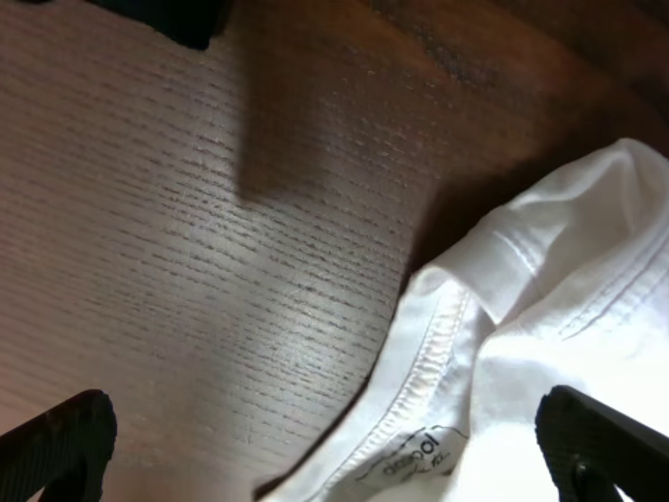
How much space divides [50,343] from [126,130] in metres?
0.093

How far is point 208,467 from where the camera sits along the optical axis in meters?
0.197

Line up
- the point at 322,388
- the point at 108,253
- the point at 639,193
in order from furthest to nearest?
the point at 322,388, the point at 108,253, the point at 639,193

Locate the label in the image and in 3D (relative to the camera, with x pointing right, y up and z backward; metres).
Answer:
(414,453), at (0.032, -0.080, -0.179)

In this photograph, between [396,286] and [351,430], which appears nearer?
[396,286]

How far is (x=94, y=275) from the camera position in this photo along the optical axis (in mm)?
154

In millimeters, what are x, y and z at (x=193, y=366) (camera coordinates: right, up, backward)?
(-54, -44, -170)

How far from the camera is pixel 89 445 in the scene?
85 mm

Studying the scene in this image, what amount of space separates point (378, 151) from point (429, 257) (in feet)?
0.125

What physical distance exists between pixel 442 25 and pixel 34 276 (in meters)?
0.154

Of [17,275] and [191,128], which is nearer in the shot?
[191,128]

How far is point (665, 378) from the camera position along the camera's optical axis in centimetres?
12.8

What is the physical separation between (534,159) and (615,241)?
31 millimetres

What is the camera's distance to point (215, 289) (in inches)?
6.08

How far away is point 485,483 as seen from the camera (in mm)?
151

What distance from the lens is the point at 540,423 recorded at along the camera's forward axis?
9.6cm

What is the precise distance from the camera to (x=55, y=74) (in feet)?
0.409

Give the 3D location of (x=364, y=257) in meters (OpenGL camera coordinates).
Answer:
(0.010, -0.002, -0.146)
